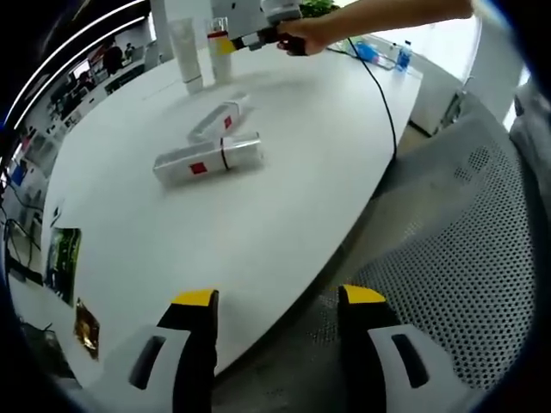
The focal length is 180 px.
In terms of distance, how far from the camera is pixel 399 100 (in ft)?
1.104

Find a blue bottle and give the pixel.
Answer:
(403,57)

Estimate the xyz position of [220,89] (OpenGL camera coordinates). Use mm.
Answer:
(-122, 248, -313)

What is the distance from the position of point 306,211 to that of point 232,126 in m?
0.158

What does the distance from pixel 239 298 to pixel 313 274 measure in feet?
0.204

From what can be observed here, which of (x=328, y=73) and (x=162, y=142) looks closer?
(x=162, y=142)

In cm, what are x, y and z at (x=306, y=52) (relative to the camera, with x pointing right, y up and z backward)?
(5.4, 30.6, -26.5)

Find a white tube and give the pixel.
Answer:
(184, 52)

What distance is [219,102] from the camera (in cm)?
27.8

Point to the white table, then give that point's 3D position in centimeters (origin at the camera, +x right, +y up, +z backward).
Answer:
[285, 197], at (0.6, 0.9, -17.6)

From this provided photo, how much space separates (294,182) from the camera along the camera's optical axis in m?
0.185

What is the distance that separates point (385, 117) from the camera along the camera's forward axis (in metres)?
0.272

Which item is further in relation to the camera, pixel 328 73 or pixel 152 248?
pixel 328 73

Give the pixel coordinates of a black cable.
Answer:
(385, 102)

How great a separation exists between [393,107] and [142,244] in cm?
49.7

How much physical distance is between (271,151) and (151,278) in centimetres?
18.8

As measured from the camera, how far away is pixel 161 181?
0.177 meters

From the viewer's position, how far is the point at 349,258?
151 millimetres

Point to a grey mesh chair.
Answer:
[464,259]

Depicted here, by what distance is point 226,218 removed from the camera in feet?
0.535

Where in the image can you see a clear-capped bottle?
(219, 53)

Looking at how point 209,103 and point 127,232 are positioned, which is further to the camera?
point 209,103

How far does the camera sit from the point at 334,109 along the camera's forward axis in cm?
26.8
